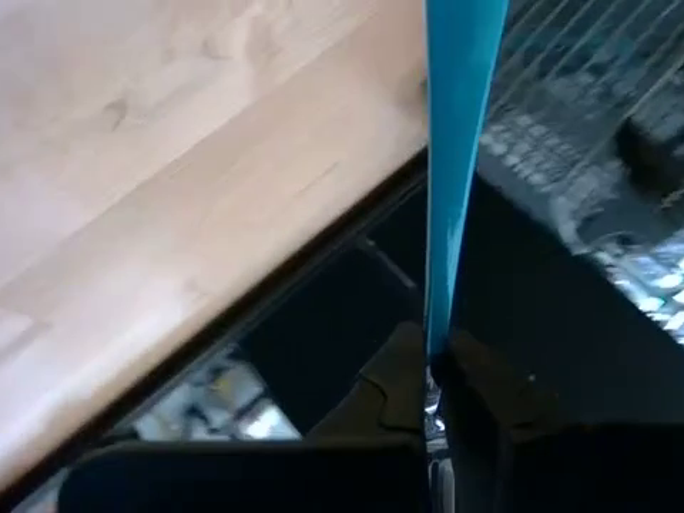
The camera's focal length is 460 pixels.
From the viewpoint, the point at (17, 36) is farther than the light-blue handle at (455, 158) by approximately 94 millimeters.
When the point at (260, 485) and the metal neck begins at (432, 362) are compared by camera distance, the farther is the metal neck begins at (432, 362).
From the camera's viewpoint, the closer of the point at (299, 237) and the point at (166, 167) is the point at (166, 167).
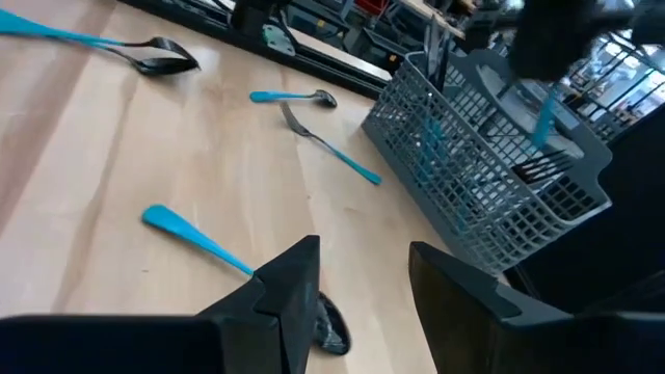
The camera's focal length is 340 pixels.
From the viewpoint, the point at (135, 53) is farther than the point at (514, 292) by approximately 319 millimeters.
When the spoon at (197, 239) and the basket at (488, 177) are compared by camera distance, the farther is the basket.
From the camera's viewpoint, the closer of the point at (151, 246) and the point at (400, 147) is the point at (151, 246).
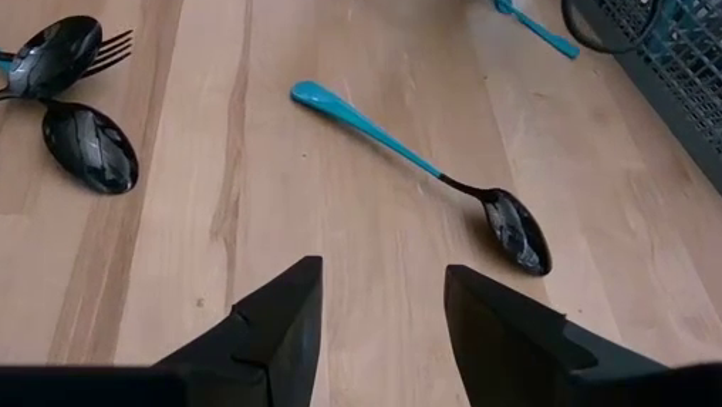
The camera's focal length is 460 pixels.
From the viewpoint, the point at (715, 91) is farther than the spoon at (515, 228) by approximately 108 millimeters.
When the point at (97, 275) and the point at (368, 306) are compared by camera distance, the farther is the point at (368, 306).
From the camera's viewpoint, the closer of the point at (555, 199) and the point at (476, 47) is the point at (555, 199).
